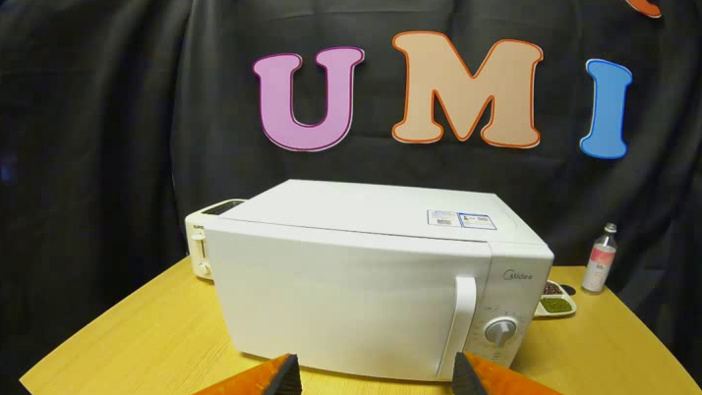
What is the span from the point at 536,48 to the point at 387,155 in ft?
1.55

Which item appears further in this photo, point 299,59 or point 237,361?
point 299,59

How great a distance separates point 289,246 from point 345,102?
20.28 inches

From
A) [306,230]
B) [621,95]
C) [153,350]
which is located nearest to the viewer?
[306,230]

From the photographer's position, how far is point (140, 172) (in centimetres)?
75.7

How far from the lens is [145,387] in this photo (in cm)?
29.1

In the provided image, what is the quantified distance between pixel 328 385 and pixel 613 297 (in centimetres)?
65.3

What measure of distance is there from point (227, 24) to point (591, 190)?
115.0cm

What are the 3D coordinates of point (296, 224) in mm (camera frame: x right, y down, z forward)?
(-61, 33, 344)

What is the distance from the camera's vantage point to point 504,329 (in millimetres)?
285

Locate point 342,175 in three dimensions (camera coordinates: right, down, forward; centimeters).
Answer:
(-2.1, -6.2, 77.3)

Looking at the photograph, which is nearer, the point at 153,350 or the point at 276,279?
the point at 276,279

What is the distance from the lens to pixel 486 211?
40.4cm

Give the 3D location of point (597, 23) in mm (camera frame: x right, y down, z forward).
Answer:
(622, -554, 503)

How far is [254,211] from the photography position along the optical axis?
1.256 feet

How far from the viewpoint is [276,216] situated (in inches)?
14.37

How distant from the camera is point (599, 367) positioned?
304 mm

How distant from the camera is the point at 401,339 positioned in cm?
32.3

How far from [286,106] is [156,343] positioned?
2.227ft

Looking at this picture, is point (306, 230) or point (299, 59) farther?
point (299, 59)

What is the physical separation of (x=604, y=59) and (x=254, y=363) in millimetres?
1036

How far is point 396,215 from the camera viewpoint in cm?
38.1

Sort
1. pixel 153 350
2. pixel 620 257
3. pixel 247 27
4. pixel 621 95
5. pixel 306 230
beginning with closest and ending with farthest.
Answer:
pixel 306 230
pixel 153 350
pixel 621 95
pixel 620 257
pixel 247 27
